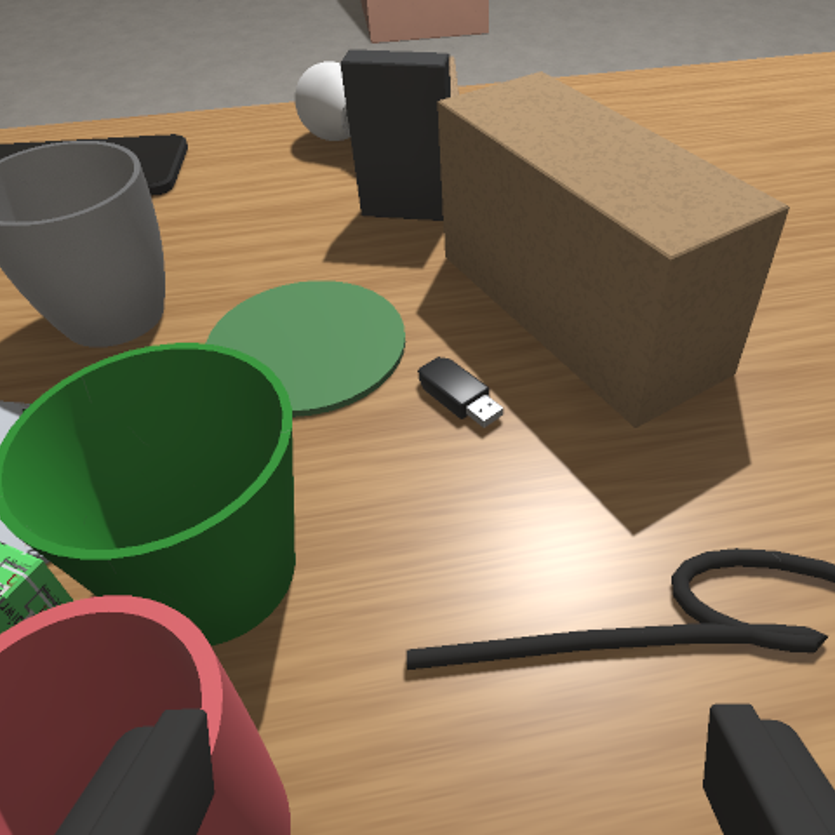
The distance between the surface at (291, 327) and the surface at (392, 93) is 0.14 metres.
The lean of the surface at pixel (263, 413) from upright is 10°.
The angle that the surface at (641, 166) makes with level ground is 0°.
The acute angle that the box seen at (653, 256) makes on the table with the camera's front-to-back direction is 26°.
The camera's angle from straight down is 44°.
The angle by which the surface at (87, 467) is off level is 80°.
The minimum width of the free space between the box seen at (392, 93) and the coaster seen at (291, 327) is 0.07 metres.
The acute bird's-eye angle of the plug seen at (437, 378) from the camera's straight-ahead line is 35°.
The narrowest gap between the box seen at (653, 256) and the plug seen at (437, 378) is 0.04 metres.
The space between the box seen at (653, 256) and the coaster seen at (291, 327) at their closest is 0.05 metres.
